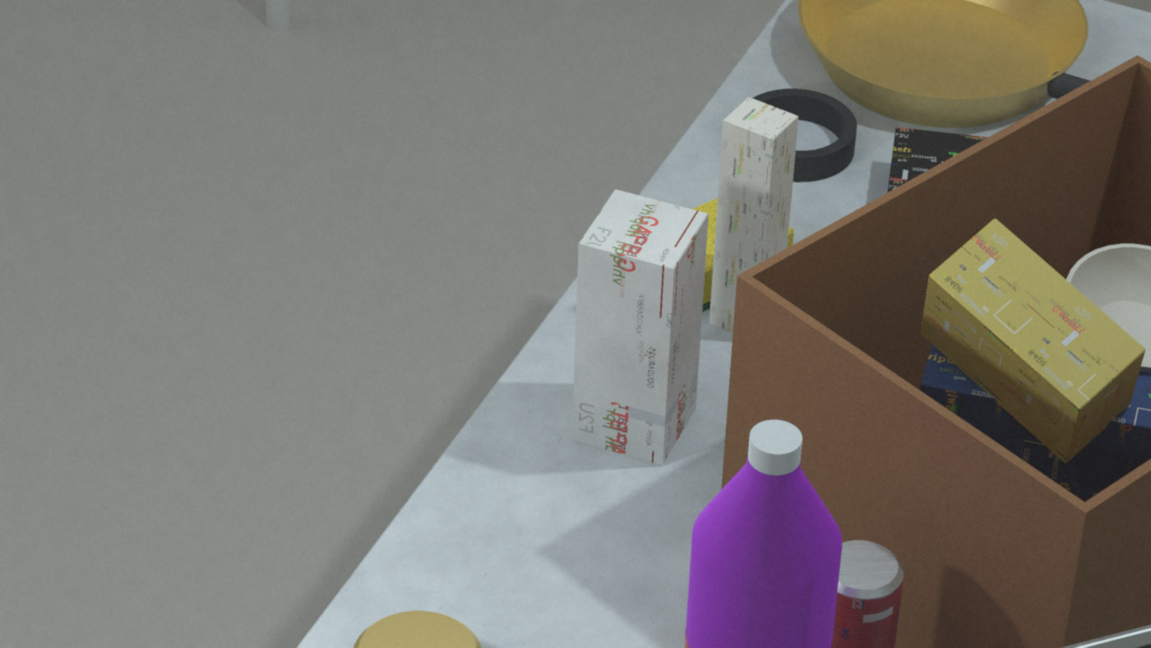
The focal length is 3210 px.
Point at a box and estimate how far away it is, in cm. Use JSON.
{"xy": [638, 326], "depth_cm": 220.7}
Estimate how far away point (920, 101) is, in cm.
257.2
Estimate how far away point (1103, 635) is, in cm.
202.3
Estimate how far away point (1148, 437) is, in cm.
209.0
